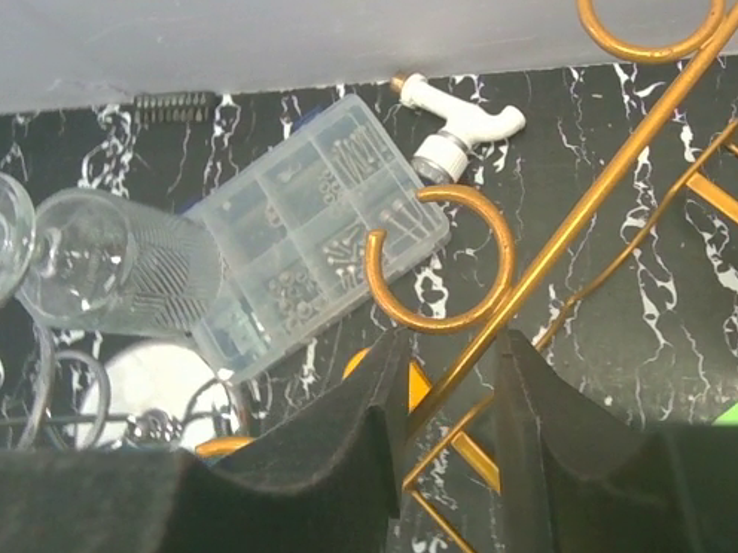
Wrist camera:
farther from lens, the spot at pixel (341, 234) or the spot at pixel (100, 353): The spot at pixel (100, 353).
the spot at pixel (372, 133) distance from lens: 0.486 m.
straight-line distance the spot at pixel (142, 409) to the spot at pixel (81, 103): 0.293 m.
depth to the spot at pixel (81, 103): 0.624 m.
Distance (the spot at pixel (212, 98), the spot at pixel (308, 20)): 0.151 m.
camera range to the spot at pixel (212, 98): 0.583 m.
range to the spot at pixel (308, 20): 0.468 m.
measured distance the spot at pixel (100, 353) to the spot at pixel (372, 133): 0.292 m.
